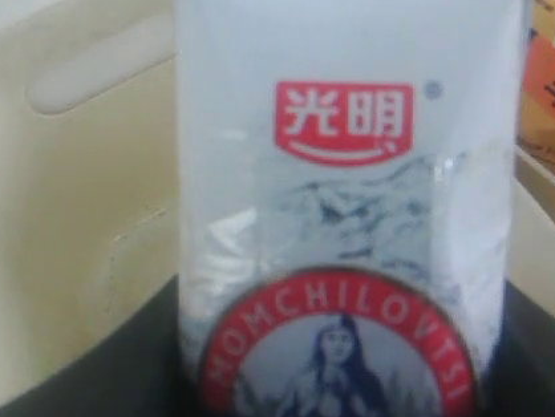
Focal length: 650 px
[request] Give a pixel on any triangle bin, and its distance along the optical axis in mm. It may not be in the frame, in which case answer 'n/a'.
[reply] n/a
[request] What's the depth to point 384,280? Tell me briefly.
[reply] Point 384,280 sits 80 mm from the camera.
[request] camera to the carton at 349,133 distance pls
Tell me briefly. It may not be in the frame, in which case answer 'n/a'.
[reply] The carton at 349,133 is at a depth of 79 mm.
